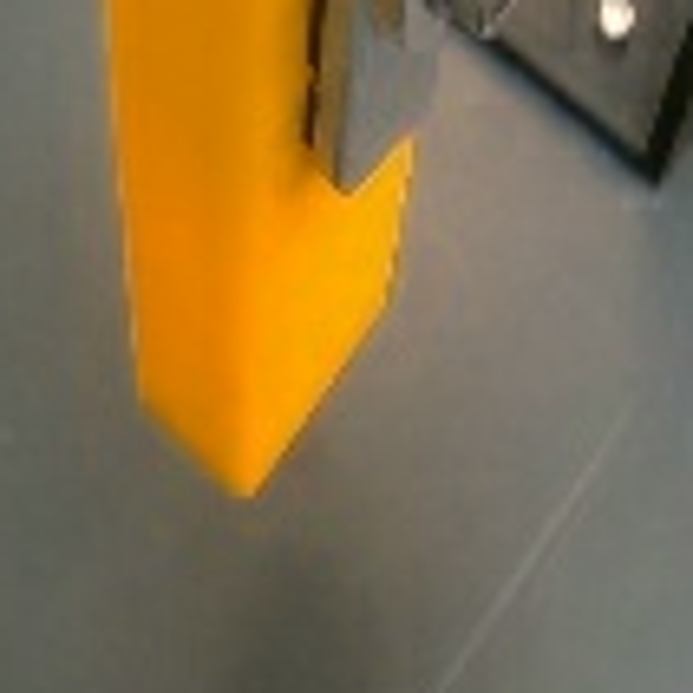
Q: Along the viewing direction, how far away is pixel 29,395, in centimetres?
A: I'd estimate 25.2 cm.
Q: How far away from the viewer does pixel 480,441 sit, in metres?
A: 0.256 m from the camera.
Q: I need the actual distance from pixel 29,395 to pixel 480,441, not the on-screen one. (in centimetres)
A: They're about 11.2 cm apart.
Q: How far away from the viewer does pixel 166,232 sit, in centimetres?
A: Estimated at 15.9 cm.
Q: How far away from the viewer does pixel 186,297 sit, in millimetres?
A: Looks like 166 mm.
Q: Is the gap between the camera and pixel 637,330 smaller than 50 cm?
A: yep
